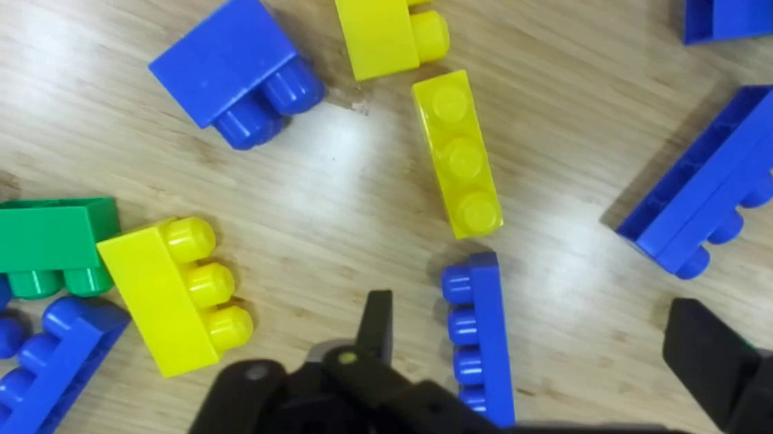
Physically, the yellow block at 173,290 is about 3.7 inches in length.
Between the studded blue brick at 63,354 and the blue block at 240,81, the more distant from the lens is the studded blue brick.
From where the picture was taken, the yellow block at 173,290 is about 12.2 inches away.
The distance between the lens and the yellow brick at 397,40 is 10.7 inches.
